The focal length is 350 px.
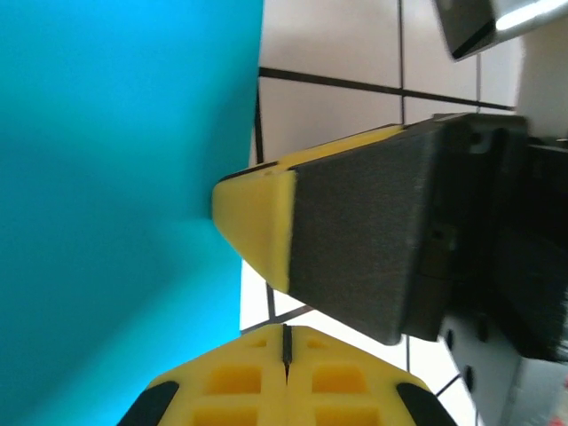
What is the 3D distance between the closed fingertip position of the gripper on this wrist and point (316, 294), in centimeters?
1.5

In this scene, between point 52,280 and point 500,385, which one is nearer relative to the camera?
point 500,385

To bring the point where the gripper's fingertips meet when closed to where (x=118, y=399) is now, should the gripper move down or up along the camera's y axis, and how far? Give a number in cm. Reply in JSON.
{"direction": "down", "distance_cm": 2.3}

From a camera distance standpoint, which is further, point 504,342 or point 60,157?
point 60,157

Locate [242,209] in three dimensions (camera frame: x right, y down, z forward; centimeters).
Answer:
(-1.2, -0.2, 10.6)

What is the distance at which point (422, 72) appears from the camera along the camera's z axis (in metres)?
0.21

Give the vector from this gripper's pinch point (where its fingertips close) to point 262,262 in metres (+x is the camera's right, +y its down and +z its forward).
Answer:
(-0.007, -0.021, 0.008)

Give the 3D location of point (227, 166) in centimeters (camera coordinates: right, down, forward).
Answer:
(-2.0, -1.8, 12.8)

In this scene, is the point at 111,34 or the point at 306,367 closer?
the point at 306,367

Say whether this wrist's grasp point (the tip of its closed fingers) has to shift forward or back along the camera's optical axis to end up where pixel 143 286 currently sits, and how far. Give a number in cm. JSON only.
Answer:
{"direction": "forward", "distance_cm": 1.7}

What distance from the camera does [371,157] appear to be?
0.272 feet

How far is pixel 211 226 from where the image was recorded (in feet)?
0.41

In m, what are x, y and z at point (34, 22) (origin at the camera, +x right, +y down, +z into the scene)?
(-0.064, -0.049, 0.089)

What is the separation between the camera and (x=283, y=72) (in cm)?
14.2

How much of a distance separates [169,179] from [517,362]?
4.08 inches

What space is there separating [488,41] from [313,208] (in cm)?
7.0

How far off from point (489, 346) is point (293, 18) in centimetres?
13.4

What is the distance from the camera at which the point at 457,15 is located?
10.5 centimetres

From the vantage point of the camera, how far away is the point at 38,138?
0.301ft

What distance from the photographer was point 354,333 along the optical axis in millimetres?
180

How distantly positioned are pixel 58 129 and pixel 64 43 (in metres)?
0.02

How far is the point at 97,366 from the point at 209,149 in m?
0.08

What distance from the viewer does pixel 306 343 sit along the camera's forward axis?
8.1cm

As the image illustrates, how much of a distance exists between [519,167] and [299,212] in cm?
5.4

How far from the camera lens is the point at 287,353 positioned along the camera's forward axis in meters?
0.07
